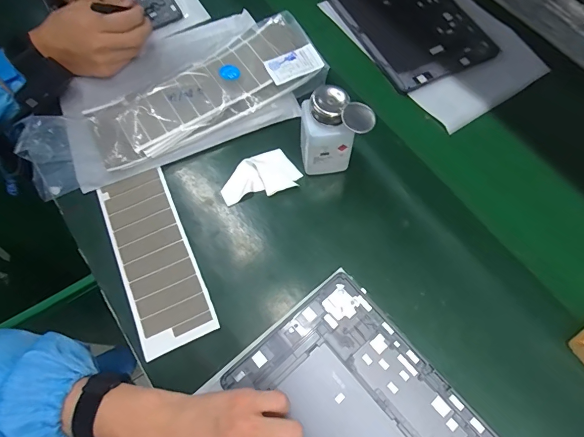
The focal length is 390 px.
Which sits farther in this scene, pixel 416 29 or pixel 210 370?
pixel 416 29

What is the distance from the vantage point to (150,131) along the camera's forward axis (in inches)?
18.11

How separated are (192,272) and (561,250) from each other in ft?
1.343

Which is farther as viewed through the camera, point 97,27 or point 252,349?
point 97,27

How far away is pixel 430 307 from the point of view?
0.410m

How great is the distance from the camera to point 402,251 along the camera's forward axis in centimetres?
43.0

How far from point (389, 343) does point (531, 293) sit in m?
0.164

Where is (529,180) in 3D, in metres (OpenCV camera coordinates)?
(0.286, -0.046, 0.467)

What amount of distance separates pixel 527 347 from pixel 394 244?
6.50 inches

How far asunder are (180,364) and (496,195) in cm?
40.3

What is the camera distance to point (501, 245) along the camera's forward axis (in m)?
0.436

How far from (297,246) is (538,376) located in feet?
0.896

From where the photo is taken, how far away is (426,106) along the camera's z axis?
51.6 centimetres

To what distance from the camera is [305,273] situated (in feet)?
1.381

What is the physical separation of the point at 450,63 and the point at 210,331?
1.568 ft

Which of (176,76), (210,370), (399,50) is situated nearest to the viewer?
(210,370)

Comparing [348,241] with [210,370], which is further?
[348,241]

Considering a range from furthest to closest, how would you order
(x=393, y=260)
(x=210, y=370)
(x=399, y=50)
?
(x=399, y=50)
(x=393, y=260)
(x=210, y=370)

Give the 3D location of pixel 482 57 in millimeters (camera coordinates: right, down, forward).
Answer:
(271, -229, 552)

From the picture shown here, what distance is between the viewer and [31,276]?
31.75 inches

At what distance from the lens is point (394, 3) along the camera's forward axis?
1.976 feet

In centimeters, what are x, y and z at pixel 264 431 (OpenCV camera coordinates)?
(-2.2, 16.7, 30.3)

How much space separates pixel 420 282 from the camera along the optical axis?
0.419m
